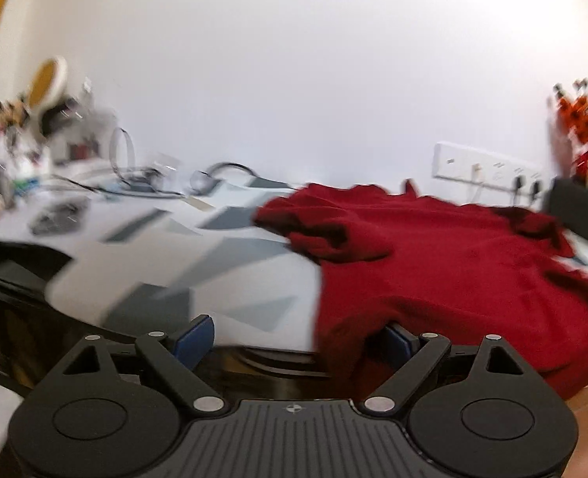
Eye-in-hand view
As the crow flies, the surface at (315, 48) to the surface at (189, 174) is 46 centimeters.
The distance between the camera and the surface at (269, 210) comes out to 38 centimeters.
The estimated distance from the surface at (200, 395) to the surface at (340, 74) is 74 centimeters.
From where the picture was taken, the surface at (189, 174) is about 73 centimeters away.
In this image, the depth of the surface at (122, 98) is roughly 67 centimeters.
The distance from the camera to the surface at (200, 395) is 6 centimeters.
